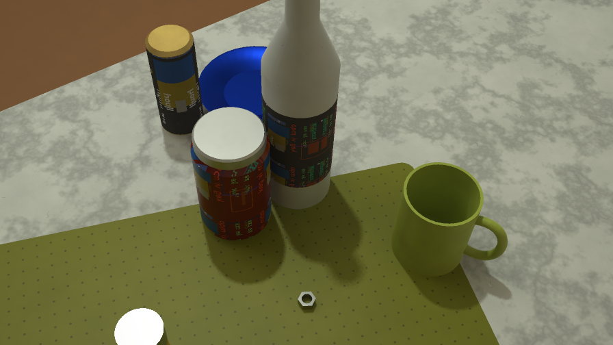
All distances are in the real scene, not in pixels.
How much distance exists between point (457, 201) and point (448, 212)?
0.03 m

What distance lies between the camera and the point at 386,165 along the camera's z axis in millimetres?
803

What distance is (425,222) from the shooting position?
642 millimetres

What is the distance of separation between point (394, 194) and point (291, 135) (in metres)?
0.17

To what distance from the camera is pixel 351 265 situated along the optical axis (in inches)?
28.21

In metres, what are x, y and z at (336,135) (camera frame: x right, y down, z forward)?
(0.037, -0.045, 0.832)

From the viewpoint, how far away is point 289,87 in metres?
0.61

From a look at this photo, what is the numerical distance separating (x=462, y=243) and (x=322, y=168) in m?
0.17

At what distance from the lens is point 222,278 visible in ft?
2.30

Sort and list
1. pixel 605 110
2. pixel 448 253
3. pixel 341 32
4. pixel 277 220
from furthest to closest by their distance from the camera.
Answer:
pixel 341 32 → pixel 605 110 → pixel 277 220 → pixel 448 253

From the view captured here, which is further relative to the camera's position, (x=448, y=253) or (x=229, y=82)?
(x=229, y=82)

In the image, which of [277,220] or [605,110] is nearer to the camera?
[277,220]

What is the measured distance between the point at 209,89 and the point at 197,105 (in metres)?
0.07

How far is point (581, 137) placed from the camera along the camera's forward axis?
84.2 cm

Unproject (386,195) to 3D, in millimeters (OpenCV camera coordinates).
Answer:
(93, 27, 776)

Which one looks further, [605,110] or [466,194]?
[605,110]

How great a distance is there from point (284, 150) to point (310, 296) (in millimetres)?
152

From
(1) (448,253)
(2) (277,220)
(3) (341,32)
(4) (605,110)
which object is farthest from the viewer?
(3) (341,32)

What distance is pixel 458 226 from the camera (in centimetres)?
63.9

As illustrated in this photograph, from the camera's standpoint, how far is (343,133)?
835 millimetres

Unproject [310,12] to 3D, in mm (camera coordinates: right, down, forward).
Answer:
(3, -137, 575)

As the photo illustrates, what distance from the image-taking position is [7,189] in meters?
0.77

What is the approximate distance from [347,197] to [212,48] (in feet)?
1.01
